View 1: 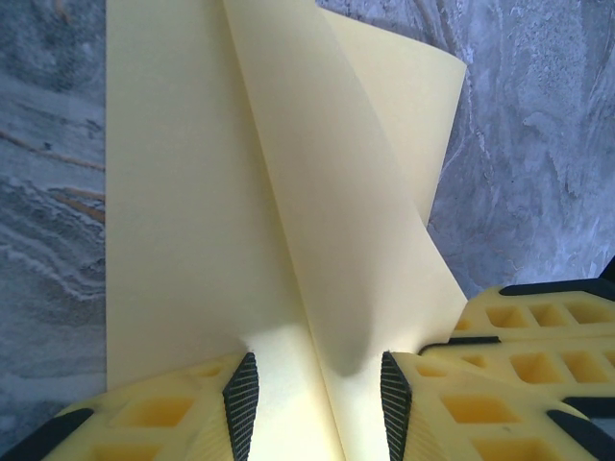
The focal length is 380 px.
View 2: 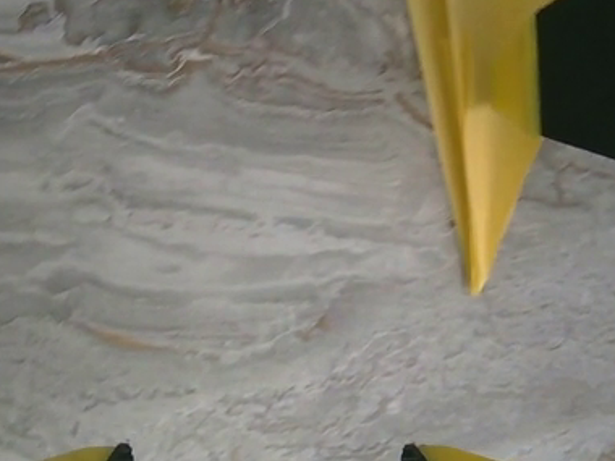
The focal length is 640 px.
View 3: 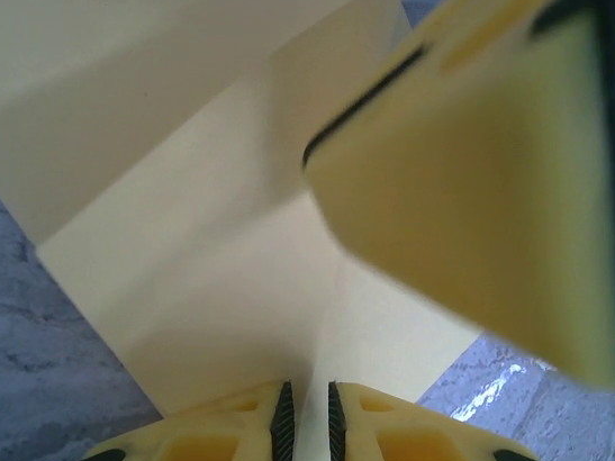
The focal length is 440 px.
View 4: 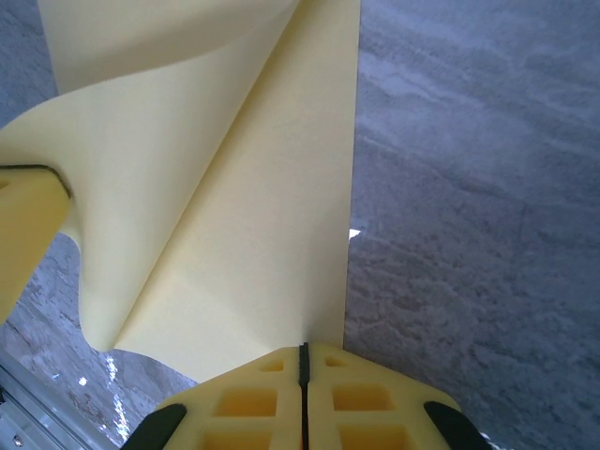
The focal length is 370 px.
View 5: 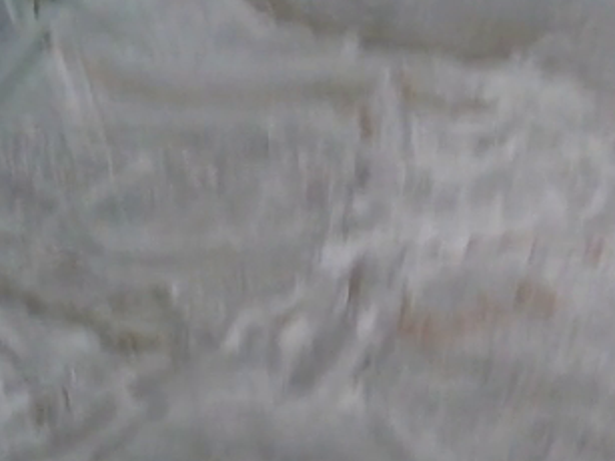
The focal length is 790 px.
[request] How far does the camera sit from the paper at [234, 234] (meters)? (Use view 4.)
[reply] 0.094
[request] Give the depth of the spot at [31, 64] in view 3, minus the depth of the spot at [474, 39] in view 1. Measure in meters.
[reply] -0.047
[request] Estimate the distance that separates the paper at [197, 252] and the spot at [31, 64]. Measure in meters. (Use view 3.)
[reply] 0.041
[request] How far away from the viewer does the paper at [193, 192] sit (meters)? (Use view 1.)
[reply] 0.071
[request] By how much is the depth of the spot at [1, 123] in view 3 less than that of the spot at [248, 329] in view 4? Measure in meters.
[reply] 0.035
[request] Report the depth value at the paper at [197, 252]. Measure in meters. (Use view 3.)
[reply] 0.084
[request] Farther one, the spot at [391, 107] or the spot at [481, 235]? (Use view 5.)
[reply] spot at [391, 107]
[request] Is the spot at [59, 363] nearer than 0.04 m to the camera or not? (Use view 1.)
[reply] No.
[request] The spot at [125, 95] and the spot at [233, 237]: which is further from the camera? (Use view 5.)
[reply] spot at [125, 95]
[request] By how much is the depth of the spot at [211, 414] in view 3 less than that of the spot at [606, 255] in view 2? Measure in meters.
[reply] 0.207
